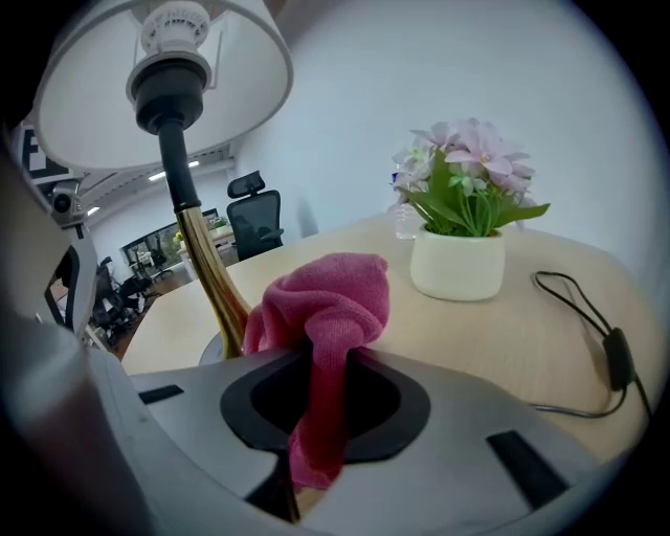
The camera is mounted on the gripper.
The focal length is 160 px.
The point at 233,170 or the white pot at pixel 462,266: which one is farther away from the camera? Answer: The point at 233,170.
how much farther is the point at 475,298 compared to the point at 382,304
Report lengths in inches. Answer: About 2.0 inches.
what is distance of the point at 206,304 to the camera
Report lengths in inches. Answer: About 10.2 inches.
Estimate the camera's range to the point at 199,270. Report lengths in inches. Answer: About 3.3 inches.
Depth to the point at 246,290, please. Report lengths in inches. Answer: About 11.2 inches.
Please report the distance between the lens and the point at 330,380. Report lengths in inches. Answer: About 3.1 inches.
